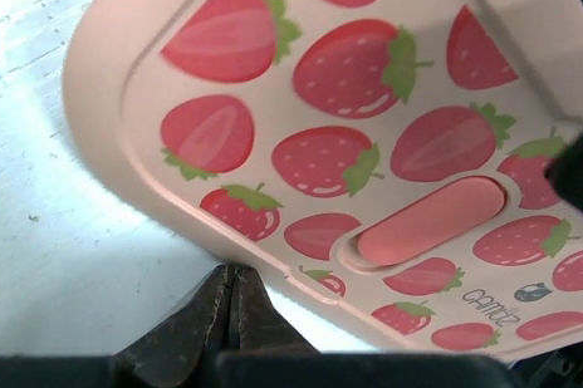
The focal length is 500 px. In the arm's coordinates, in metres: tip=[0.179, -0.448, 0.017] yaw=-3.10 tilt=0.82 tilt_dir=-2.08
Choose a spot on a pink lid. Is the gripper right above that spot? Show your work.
Pink lid: at (363, 106)
Spot straight below the gripper: (230, 275)
Offset right in the picture ≈ 0.007 m
Offset up in the picture ≈ 0.051 m
Picture right, in the arm's axes = (cos(yaw), sin(yaw)) = (cos(-3.10), sin(-3.10)) = (-0.999, -0.042)
Picture up, in the arm's axes = (-sin(yaw), cos(yaw)) = (0.042, -0.999)
Move = offset right · picture right + offset up · picture up = 0.007 · (-0.999, -0.042) + 0.051 · (0.042, -0.999) = (-0.005, -0.051) m
New position = tip + move = (0.179, -0.448) + (-0.005, -0.051) = (0.174, -0.499) m
Length of the move = √((-0.005)² + (-0.051)²) = 0.051 m
Lined up (within 0.02 m)? 0.051 ≥ 0.02, so no
